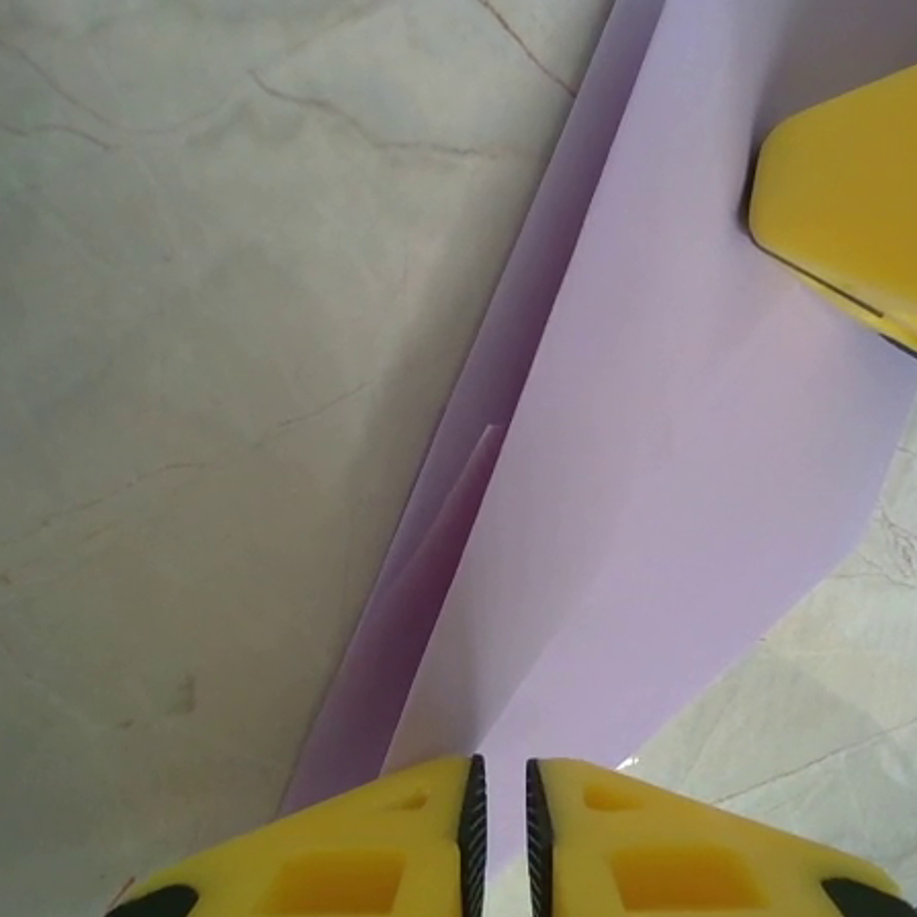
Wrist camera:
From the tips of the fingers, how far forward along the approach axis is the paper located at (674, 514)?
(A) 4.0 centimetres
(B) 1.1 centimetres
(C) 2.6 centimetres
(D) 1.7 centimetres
A
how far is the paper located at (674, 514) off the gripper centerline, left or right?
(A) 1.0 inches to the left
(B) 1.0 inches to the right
B
